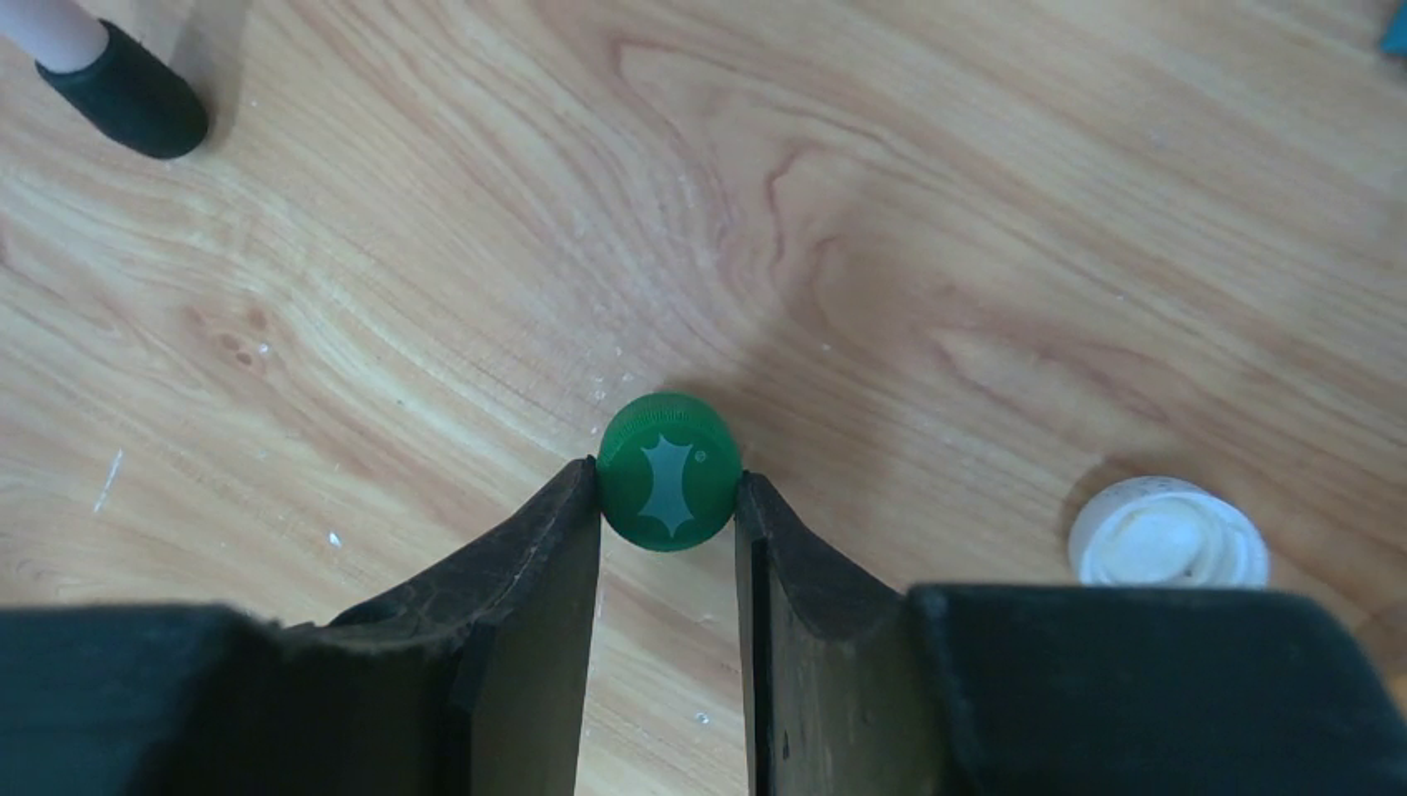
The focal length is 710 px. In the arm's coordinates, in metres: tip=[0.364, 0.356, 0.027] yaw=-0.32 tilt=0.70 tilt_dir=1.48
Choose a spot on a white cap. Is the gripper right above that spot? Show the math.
White cap: at (1160, 534)
Spot straight below the gripper: (667, 479)
Gap right in the image ≈ 0.094 m
Gap up in the image ≈ -0.006 m
Image right, in the arm's axes = (cos(yaw), sin(yaw)) = (cos(-0.32), sin(-0.32)) = (0.949, -0.315)
Image up, in the arm's axes = (-sin(yaw), cos(yaw)) = (0.315, 0.949)
Move = gap right × image right + gap up × image up = 0.094 × (0.949, -0.315) + (-0.006) × (0.315, 0.949) = (0.087, -0.035) m
Goal = tip + move = (0.364, 0.356) + (0.087, -0.035) = (0.451, 0.321) m
Distance to move = √(0.087² + (-0.035)²) = 0.094 m
Lined up (within 0.02 m)? 0.094 ≥ 0.02, so no
